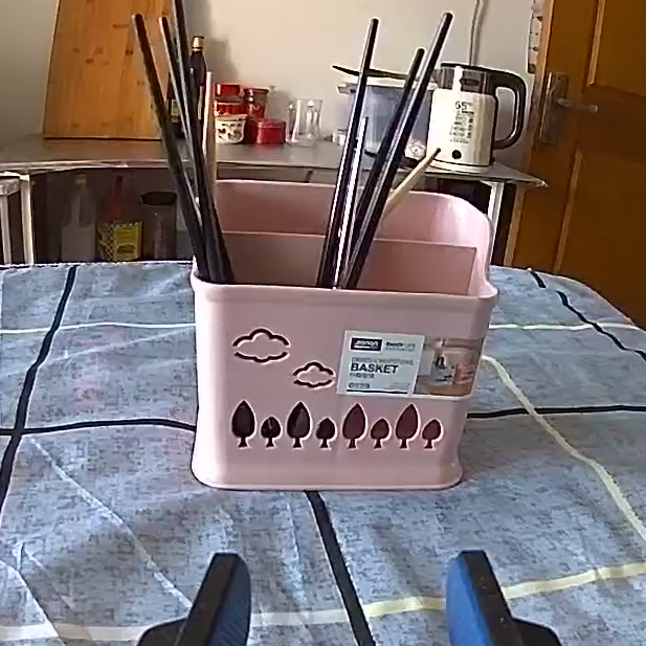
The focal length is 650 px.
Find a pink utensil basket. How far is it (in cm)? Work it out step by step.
Position in the image: (333, 390)
Edge pixels: (196, 334), (484, 337)
Size in pixels = sqrt((484 - 196)**2 + (337 - 334)**2) = 288 px
Physical size ~ 13.8 cm
Distance from the camera = focal length * physical size / size in pixels = 650 * 13.8 / 288 = 31.1 cm
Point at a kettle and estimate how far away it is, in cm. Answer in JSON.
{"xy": [467, 92], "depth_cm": 123.6}
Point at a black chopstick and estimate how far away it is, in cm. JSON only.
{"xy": [356, 145], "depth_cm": 29.9}
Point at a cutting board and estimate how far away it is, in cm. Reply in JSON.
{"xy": [94, 78], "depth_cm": 134.2}
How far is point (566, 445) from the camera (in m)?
0.394
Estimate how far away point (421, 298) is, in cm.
29.2
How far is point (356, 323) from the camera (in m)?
0.296
